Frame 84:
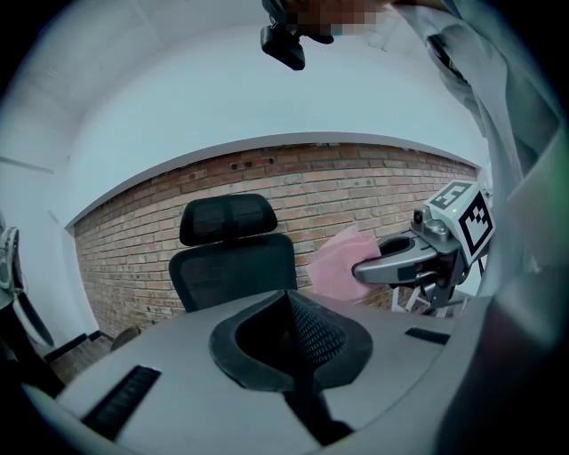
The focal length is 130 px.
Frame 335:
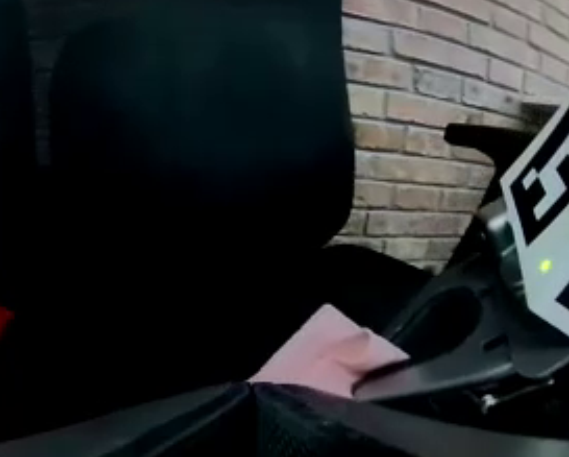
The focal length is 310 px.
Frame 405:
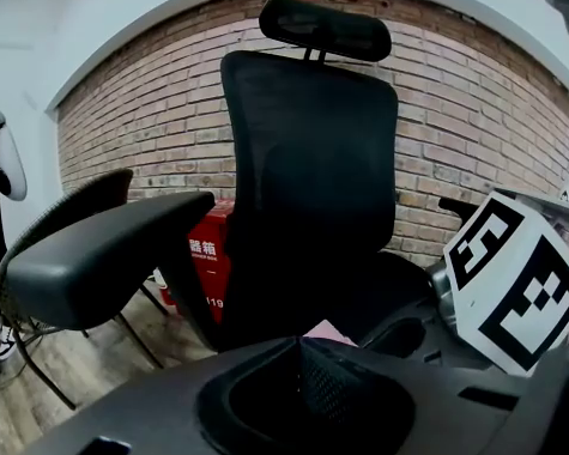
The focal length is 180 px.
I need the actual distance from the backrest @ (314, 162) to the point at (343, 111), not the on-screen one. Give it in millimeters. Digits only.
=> 190
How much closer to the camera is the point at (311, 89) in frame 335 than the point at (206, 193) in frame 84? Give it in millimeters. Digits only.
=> 268
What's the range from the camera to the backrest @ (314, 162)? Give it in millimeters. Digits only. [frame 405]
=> 449
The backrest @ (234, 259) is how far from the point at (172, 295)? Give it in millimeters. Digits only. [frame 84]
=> 552
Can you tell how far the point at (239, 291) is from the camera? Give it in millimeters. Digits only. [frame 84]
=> 523
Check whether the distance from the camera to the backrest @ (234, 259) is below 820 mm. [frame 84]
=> Yes.
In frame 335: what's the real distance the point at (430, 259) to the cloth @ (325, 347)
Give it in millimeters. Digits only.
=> 657
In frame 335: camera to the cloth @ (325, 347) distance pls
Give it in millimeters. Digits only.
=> 183
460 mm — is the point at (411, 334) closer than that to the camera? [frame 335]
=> Yes.
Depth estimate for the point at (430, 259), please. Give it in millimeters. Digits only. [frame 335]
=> 749
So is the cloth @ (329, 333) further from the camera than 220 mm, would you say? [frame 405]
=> No.
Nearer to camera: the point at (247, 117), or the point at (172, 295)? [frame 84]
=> point at (247, 117)
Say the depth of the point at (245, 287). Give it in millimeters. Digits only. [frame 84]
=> 538
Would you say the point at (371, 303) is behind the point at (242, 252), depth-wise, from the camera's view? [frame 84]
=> Yes.
